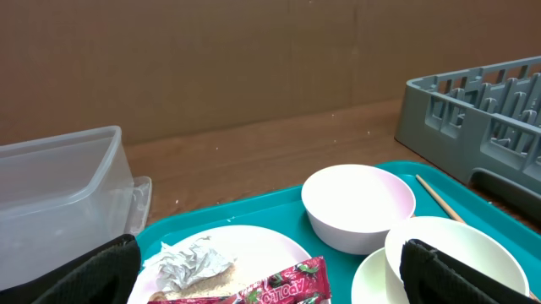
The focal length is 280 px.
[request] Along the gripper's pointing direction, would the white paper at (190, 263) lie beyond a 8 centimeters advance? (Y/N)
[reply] Y
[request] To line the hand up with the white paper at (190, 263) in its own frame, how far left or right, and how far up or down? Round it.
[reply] Left by 7 centimeters; down by 13 centimeters
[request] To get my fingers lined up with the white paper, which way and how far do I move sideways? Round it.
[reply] Left by 7 centimeters
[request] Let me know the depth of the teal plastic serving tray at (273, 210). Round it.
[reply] ~36 centimeters
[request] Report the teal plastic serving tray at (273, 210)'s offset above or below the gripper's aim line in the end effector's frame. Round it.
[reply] Down by 16 centimeters
